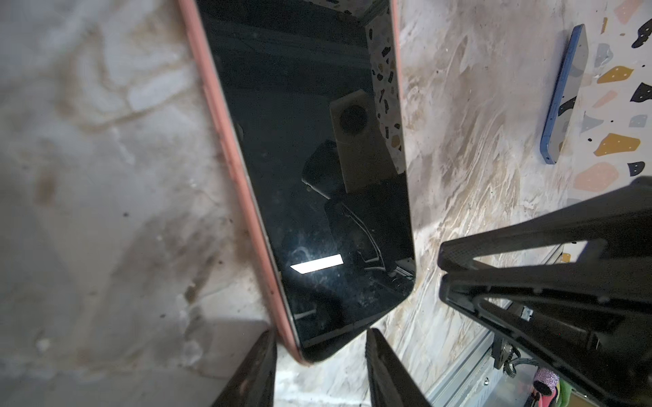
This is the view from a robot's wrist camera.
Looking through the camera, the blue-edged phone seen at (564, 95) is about 0.28 metres away.
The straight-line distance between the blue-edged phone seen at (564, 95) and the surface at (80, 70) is 0.44 metres.
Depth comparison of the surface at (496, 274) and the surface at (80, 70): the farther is the surface at (496, 274).
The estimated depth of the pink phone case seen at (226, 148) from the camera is 0.07 metres.
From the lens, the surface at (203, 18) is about 0.06 metres away.
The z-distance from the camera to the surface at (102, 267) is 0.06 metres.
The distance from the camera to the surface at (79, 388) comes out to 0.06 metres.
